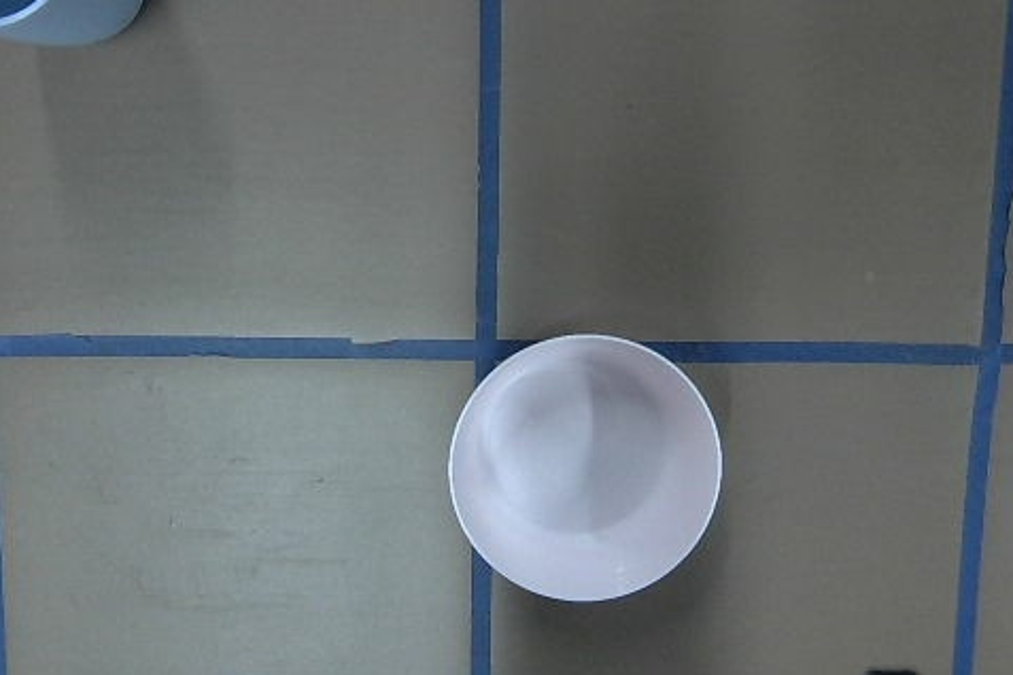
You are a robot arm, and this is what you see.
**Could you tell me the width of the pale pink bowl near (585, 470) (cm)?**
11.9 cm.

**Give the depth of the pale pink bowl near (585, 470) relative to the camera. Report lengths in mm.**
470 mm.

